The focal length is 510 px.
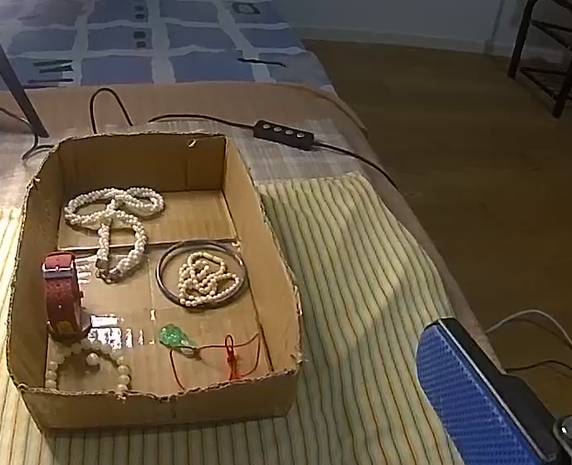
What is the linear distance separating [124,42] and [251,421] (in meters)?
0.723

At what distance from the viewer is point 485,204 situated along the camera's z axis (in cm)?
116.6

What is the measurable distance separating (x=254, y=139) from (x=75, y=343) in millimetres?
334

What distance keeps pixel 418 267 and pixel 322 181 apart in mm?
142

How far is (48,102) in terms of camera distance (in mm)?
596

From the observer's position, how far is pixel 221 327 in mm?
372

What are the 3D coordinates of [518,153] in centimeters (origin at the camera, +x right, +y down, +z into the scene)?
(69.2, -20.9, 138.8)

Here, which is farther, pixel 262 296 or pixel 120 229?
pixel 120 229

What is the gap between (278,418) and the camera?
0.327 metres

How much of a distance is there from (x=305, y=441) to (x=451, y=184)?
39.78 inches

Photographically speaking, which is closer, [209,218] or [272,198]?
[209,218]

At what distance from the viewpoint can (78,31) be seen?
2.784 ft

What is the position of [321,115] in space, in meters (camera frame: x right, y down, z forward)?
(0.050, -0.154, 0.672)

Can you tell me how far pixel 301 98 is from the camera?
0.700 meters

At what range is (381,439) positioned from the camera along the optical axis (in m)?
0.328

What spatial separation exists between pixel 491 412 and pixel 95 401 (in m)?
0.226

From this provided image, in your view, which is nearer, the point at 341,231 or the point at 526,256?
the point at 341,231

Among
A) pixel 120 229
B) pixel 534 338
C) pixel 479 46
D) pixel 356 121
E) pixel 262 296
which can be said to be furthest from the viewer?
pixel 479 46

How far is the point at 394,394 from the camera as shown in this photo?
13.97 inches

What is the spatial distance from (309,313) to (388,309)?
0.065m

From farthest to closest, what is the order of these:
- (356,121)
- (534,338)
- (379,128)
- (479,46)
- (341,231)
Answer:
(479,46), (379,128), (534,338), (356,121), (341,231)

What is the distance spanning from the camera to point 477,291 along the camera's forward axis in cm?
93.6

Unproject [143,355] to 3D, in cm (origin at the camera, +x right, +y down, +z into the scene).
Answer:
(-9.6, 8.8, 34.0)
